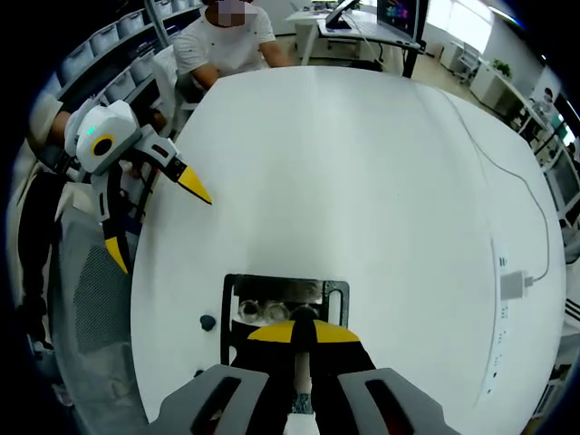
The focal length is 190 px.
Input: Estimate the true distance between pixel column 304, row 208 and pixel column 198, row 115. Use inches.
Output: 13.1 in
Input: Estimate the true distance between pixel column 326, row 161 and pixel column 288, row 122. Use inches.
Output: 4.1 in
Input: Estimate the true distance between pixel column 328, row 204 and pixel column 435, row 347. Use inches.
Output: 9.0 in
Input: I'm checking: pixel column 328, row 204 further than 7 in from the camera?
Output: Yes
